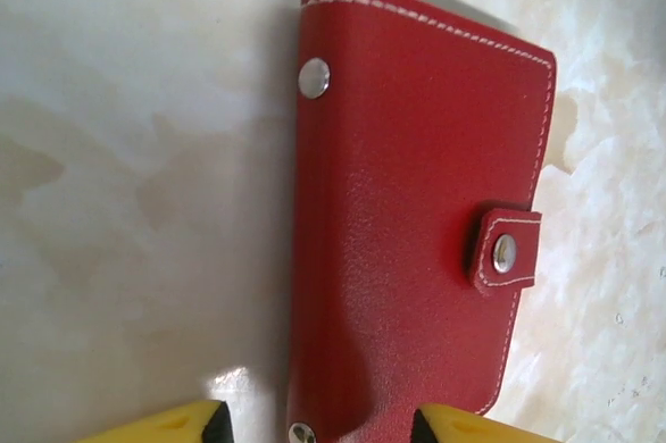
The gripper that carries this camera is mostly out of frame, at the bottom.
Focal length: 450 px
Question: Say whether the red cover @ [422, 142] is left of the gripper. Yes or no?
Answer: No.

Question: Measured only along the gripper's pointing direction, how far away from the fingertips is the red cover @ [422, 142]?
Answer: The forward offset of the red cover @ [422, 142] from the gripper's fingertips along the tool axis is 25 mm.

